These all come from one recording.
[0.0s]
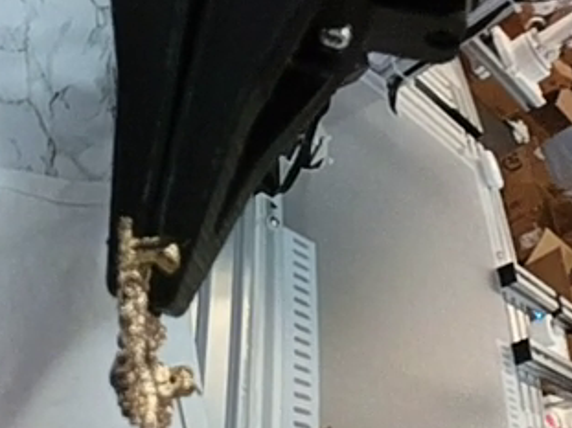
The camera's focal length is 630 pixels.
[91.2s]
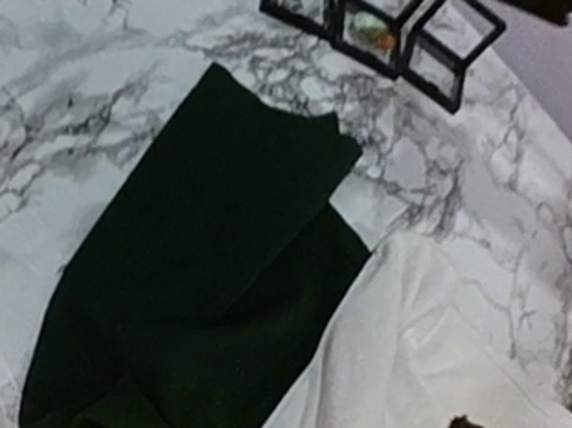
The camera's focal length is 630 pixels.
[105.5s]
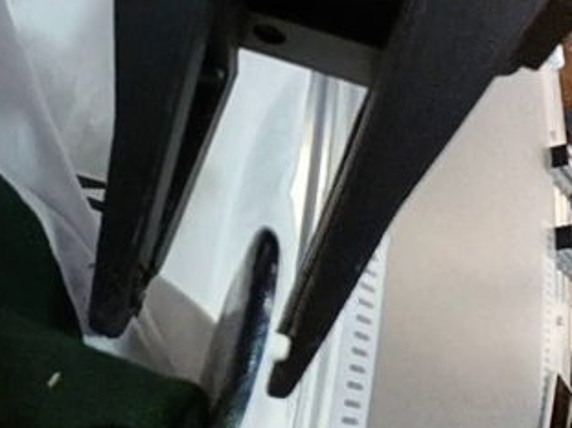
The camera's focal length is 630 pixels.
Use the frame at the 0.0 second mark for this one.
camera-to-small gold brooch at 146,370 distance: 7.9 cm
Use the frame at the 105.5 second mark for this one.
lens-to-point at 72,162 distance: 23.7 cm
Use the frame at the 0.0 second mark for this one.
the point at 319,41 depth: 11.8 cm
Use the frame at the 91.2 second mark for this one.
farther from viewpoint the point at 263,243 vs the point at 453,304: the point at 453,304
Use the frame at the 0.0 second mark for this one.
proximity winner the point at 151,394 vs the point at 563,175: the point at 151,394
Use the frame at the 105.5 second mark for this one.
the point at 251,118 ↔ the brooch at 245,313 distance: 24.8 cm
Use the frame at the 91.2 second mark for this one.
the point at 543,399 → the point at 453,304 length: 11.2 cm
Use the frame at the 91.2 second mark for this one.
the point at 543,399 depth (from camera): 45.6 cm
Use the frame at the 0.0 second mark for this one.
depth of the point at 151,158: 8.6 cm
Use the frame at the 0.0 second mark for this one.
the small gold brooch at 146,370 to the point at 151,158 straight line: 2.9 cm
